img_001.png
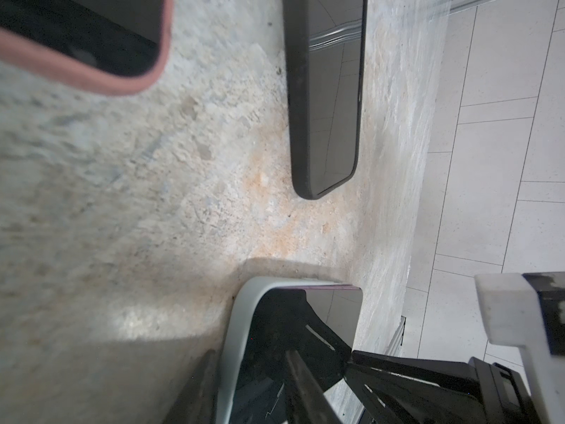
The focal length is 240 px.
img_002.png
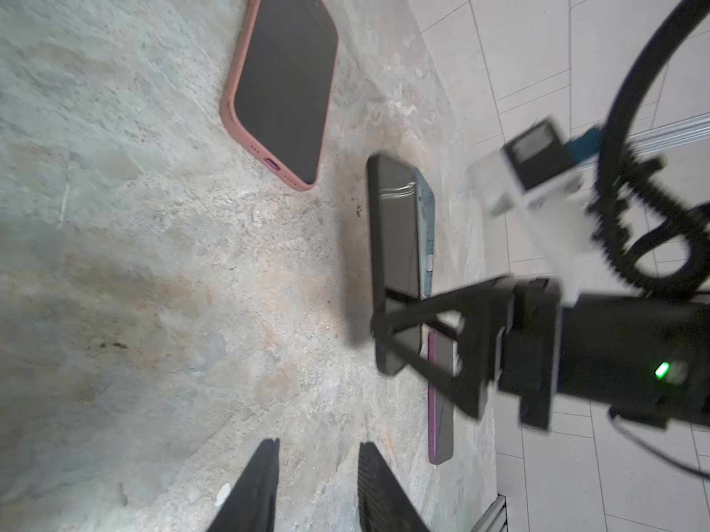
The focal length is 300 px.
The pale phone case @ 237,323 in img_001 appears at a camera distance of 9.2 cm.
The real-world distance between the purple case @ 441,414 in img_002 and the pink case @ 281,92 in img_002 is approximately 36.4 cm.
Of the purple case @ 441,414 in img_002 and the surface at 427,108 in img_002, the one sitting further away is the surface at 427,108 in img_002.
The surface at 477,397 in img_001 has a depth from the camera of 15.9 cm.
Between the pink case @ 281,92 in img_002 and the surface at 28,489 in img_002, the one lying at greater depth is the pink case @ 281,92 in img_002.
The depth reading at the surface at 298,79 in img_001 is 11.1 cm.
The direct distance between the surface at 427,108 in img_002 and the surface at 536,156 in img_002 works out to 38.5 cm.
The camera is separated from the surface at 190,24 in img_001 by 7.1 cm.
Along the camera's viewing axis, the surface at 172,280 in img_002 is 12.4 cm out.
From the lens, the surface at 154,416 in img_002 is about 11.0 cm away.
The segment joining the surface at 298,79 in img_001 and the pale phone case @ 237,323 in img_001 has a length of 10.2 cm.
